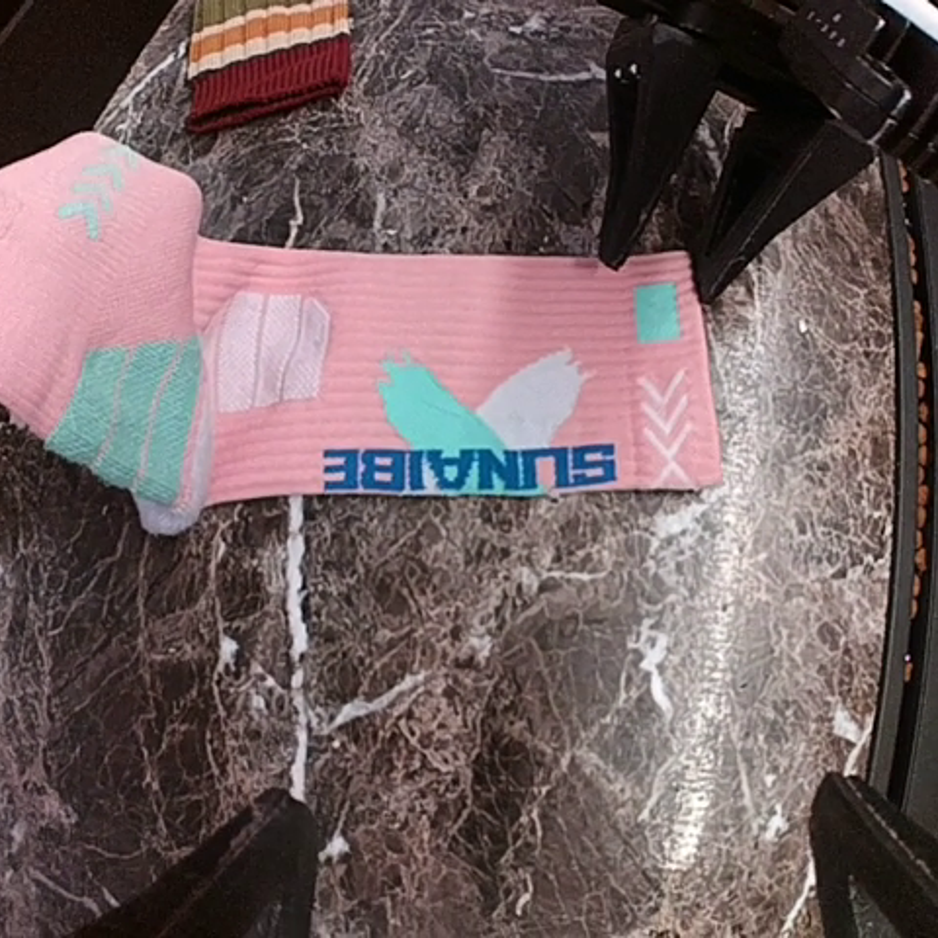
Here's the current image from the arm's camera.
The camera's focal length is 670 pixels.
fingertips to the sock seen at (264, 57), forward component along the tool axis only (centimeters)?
22.8 cm or so.

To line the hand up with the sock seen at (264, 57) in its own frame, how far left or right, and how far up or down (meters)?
Go 0.130 m left and 0.157 m up.

